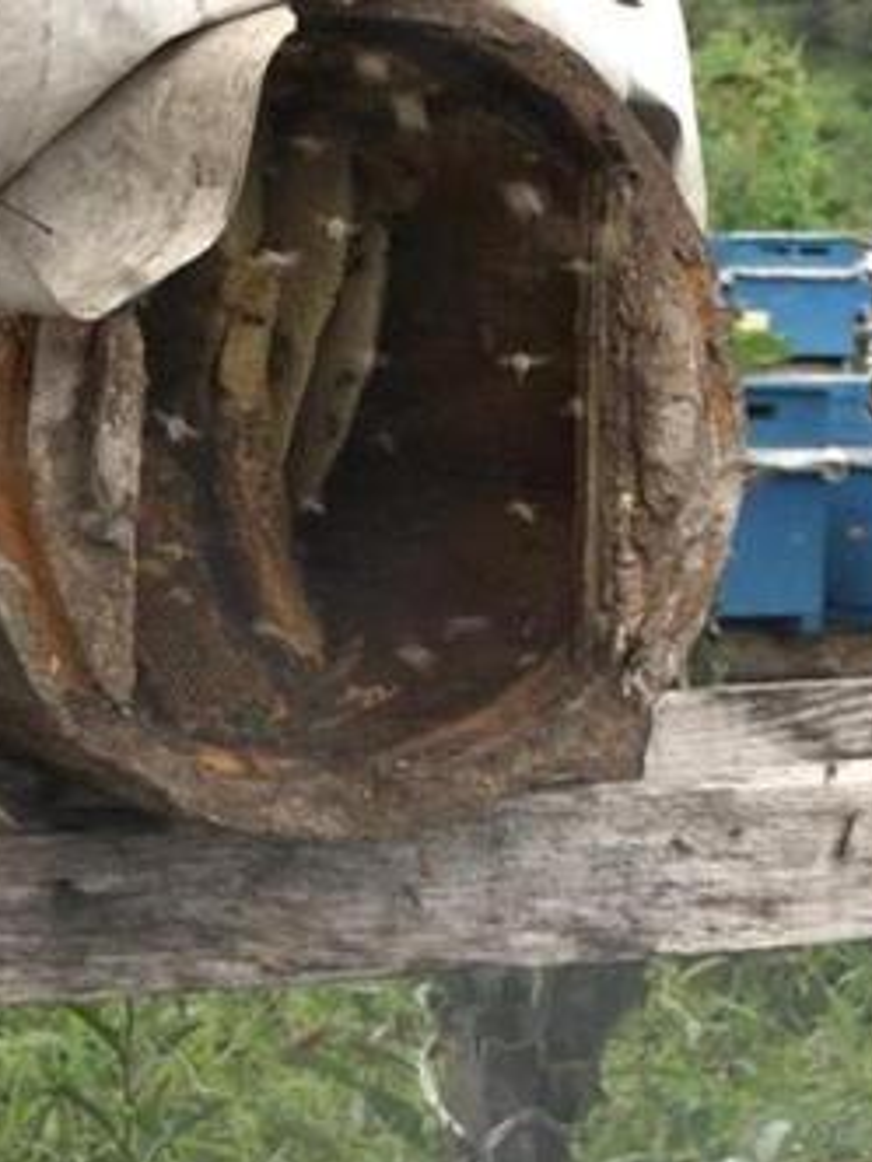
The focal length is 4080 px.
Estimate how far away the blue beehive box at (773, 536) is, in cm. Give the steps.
Edge pixels: (793, 465), (777, 625)
Actual size ≈ 36.6 cm
Apparent size = sqrt((793 - 777)^2 + (625 - 465)^2) = 161 px
Depth = focal length * actual size / apparent size = 4080 * 36.6 / 161 = 927.5 cm
